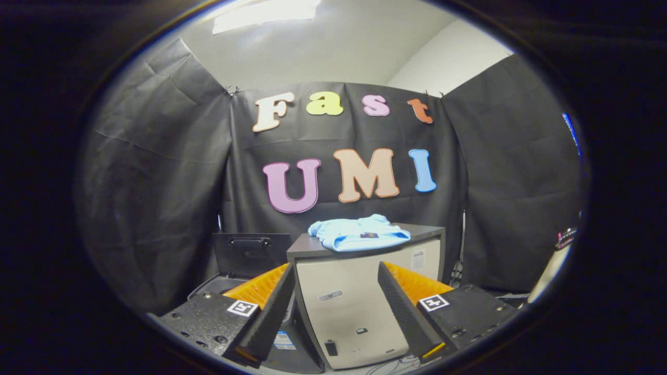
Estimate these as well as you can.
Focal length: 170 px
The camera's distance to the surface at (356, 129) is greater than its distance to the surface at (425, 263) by 22.2 inches.
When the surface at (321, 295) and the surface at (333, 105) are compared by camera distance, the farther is the surface at (333, 105).
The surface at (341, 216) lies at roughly 33.5 inches from the camera.
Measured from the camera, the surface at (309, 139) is 34.2 inches away.
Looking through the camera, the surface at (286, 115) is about 35.0 inches away.
